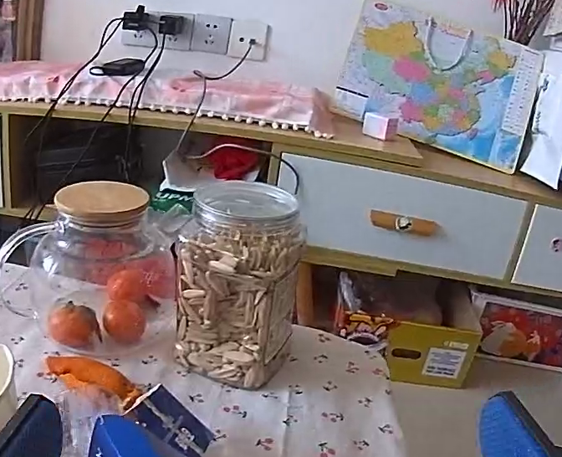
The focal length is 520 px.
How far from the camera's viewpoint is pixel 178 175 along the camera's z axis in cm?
99.4

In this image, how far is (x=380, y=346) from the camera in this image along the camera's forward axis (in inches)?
36.63

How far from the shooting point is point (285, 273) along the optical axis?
399mm

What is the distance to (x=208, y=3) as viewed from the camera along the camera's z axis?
1.086 meters

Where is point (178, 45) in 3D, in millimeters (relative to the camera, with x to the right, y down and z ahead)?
(-234, -423, 1124)

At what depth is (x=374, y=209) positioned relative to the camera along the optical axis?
92.4cm

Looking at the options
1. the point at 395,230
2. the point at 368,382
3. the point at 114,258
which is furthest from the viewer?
the point at 395,230

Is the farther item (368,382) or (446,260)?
(446,260)

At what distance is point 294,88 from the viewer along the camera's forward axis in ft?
3.390

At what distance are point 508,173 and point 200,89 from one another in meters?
0.634

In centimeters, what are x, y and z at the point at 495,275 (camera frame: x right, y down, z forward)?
(42.2, 8.9, 95.1)

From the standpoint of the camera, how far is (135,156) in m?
1.063

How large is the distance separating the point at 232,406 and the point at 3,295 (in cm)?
26.7

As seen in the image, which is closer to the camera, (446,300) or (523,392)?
(523,392)

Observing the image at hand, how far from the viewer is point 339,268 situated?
102.2 cm

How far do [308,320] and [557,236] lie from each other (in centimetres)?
53.8

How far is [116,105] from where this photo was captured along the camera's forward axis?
0.932 metres

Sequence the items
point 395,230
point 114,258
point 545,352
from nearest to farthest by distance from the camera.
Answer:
point 114,258 < point 395,230 < point 545,352

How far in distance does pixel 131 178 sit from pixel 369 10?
631 mm

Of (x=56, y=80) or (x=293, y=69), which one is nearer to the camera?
(x=56, y=80)

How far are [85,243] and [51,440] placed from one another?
0.332 m

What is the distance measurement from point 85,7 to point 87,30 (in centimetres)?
6.0

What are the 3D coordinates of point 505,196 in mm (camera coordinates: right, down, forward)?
(415, -63, 891)
